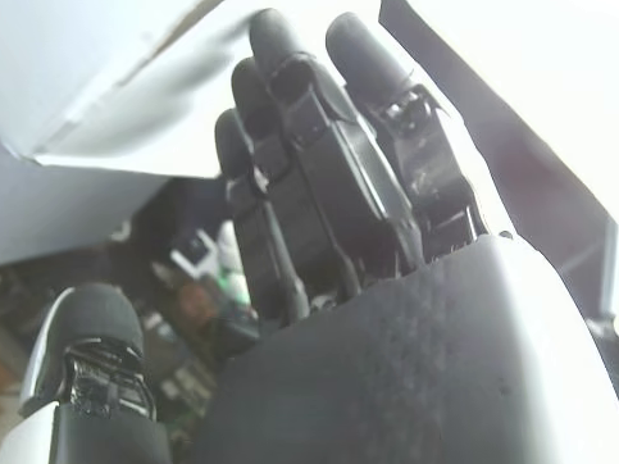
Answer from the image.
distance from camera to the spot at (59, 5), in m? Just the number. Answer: 0.116
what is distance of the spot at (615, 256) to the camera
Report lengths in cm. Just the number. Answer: 44.6
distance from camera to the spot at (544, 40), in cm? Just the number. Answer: 38.4
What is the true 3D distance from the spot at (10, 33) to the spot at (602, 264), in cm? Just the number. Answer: 54.3
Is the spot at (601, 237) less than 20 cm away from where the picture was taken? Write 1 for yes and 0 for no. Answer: 0
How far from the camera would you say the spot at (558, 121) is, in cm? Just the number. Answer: 42.3
